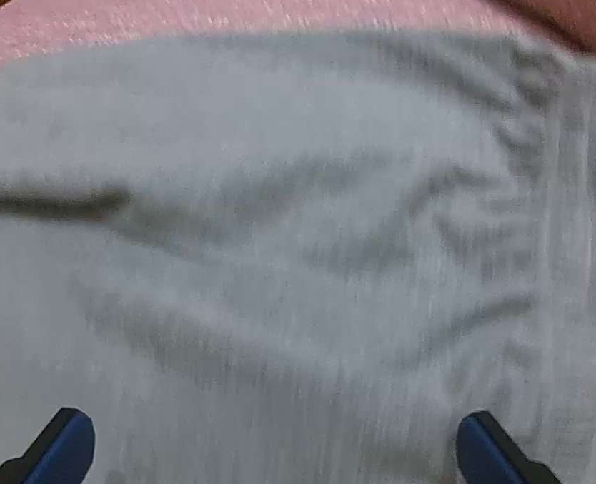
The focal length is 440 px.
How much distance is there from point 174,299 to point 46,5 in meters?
0.58

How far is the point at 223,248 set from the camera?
186 mm

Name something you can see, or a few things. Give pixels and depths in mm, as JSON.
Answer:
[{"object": "pants", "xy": [256, 229], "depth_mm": 192}, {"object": "waistband", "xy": [577, 229], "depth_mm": 186}]

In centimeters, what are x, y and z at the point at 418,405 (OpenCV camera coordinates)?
(4.3, 5.7, 14.2)

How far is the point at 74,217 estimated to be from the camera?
198 mm

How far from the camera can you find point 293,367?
0.15 metres

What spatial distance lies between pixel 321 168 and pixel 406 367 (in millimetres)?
108

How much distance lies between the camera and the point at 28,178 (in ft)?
0.69

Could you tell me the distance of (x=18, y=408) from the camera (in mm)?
139

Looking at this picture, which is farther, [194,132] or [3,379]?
[194,132]

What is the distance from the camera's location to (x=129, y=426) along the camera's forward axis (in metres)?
0.14

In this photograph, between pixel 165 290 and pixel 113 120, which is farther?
pixel 113 120

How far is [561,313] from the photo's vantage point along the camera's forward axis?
0.16m

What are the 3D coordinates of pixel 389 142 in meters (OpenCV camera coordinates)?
(0.049, -0.053, 0.225)

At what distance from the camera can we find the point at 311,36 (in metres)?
0.30

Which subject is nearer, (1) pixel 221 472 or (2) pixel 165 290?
(1) pixel 221 472

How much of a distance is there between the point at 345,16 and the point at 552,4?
186mm

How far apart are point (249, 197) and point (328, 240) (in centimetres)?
4.5
